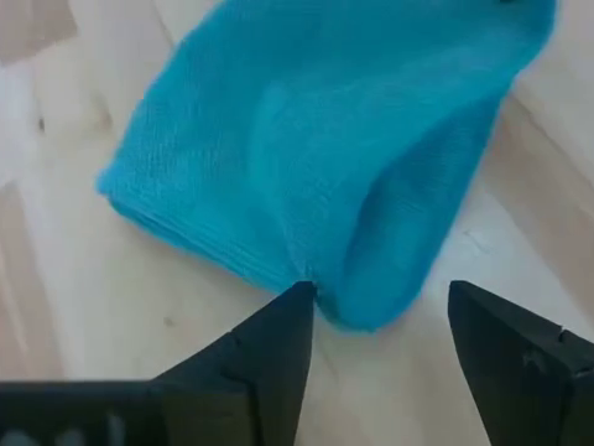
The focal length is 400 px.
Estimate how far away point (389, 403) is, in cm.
13.8
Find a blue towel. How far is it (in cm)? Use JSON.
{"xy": [293, 166], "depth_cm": 15.0}
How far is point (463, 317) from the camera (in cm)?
9.5
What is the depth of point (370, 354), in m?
0.144
